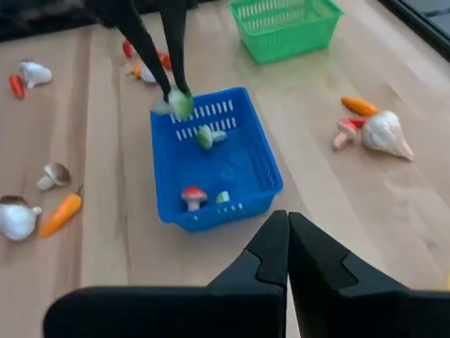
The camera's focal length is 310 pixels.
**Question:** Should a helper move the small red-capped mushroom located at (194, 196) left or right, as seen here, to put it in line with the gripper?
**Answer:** right

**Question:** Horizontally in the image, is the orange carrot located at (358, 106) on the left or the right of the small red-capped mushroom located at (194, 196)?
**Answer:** right

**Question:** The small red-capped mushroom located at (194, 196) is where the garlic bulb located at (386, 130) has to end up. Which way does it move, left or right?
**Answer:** left

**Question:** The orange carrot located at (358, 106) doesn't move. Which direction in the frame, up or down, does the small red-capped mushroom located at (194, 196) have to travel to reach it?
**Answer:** up

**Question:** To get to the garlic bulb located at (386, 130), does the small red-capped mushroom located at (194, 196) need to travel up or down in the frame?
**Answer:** up

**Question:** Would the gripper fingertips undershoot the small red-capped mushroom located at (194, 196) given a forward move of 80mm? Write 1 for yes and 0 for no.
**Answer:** 1

